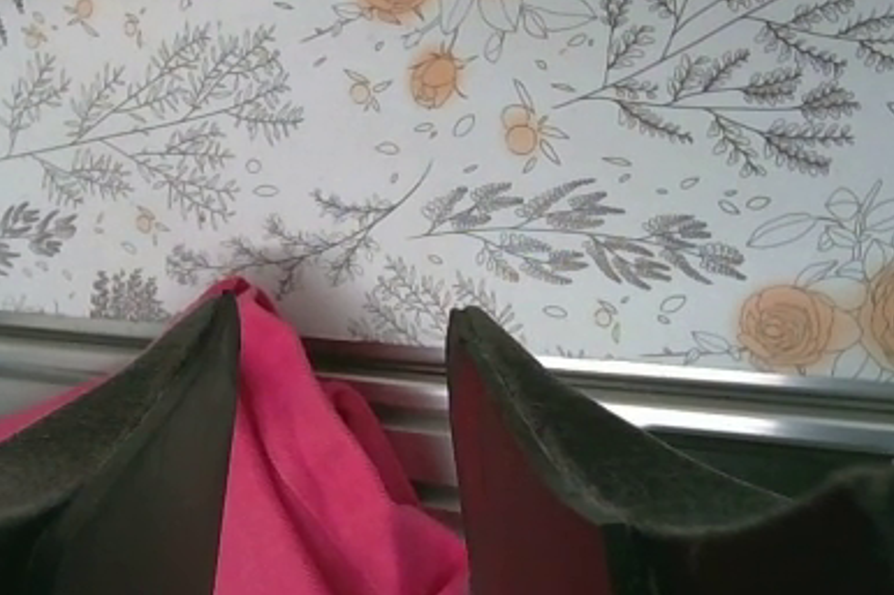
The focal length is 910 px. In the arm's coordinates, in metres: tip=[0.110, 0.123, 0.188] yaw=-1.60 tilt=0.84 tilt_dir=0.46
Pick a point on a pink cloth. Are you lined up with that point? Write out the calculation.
Pink cloth: at (327, 561)
Where the gripper would land if lowered vertically: (594, 194)
Gap right in the image ≈ -0.075 m
Gap up in the image ≈ -0.128 m
Image right, in the arm's axes = (cos(yaw), sin(yaw)) = (cos(-1.60), sin(-1.60)) = (-0.029, -1.000)
Image up, in the arm's axes = (-sin(yaw), cos(yaw)) = (1.000, -0.029)
Move = gap right × image right + gap up × image up = -0.075 × (-0.029, -1.000) + (-0.128) × (1.000, -0.029) = (-0.126, 0.079) m
Target = tip + move = (0.110, 0.123) + (-0.126, 0.079) = (-0.016, 0.202) m
Distance to move = √((-0.126)² + 0.079²) = 0.149 m
Lined up (within 0.02 m)? 0.149 ≥ 0.02, so no
